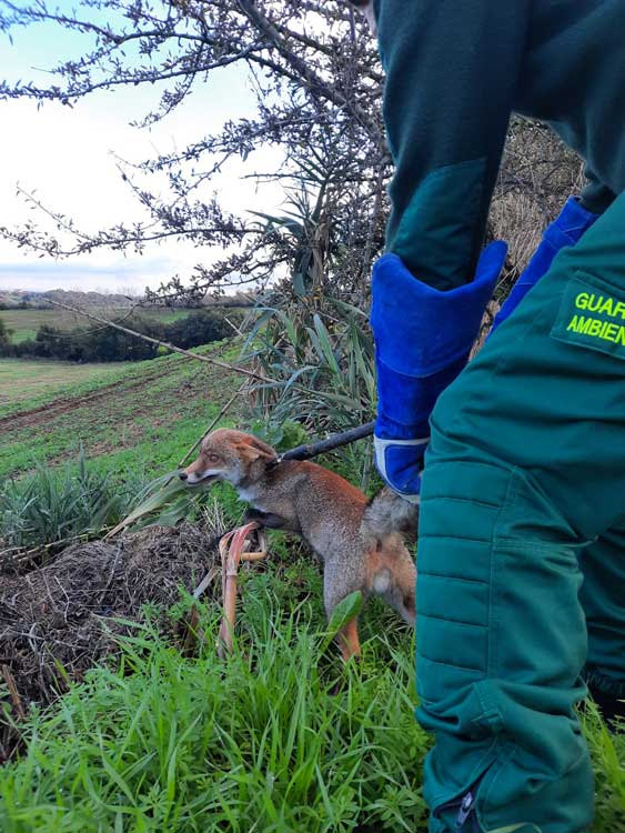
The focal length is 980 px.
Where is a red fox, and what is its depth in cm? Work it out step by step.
Pixel: (320, 520)
Endpoints: (209, 435), (413, 593)
Size in pixels = sqrt((413 - 209)^2 + (593 - 435)^2) = 258 px
Physical size ≈ 43.0 cm
Depth = focal length * physical size / size in pixels = 980 * 43.0 / 258 = 163.3 cm
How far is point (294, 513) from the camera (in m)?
1.685
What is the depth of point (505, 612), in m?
0.956
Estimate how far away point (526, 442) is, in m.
0.964
